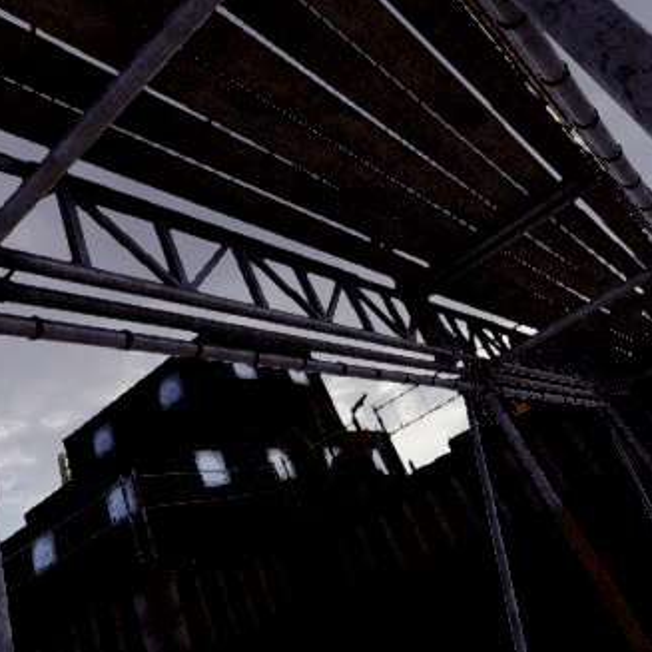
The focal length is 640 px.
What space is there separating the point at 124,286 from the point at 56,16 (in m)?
0.91

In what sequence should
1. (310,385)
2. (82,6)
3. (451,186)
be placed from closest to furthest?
(82,6)
(451,186)
(310,385)

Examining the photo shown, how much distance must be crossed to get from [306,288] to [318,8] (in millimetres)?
1568

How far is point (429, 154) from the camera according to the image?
324 centimetres

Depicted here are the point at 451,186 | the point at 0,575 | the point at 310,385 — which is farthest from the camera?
the point at 310,385

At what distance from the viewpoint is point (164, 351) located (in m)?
2.25

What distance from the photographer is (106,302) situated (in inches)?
82.4

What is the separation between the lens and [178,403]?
16231mm

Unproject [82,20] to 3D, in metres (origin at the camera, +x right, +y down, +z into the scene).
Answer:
(-0.73, -0.92, 1.73)

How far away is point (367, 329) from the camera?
146 inches

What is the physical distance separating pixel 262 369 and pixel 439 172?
14502 millimetres

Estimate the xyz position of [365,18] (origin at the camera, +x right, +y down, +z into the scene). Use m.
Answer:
(0.15, -1.11, 2.21)

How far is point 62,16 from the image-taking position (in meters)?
1.69

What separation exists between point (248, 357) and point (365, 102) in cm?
118

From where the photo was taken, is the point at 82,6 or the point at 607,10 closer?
the point at 607,10

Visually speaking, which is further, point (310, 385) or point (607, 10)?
point (310, 385)

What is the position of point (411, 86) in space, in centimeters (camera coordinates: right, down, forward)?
(36, -102, 267)

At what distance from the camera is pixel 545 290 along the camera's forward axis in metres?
5.98

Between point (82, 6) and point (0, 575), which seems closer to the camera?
point (0, 575)

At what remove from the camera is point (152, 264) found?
2.35 meters

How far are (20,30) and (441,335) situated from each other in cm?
344

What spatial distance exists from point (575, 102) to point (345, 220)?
1.65 m

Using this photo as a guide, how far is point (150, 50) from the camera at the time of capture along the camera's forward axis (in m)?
1.25
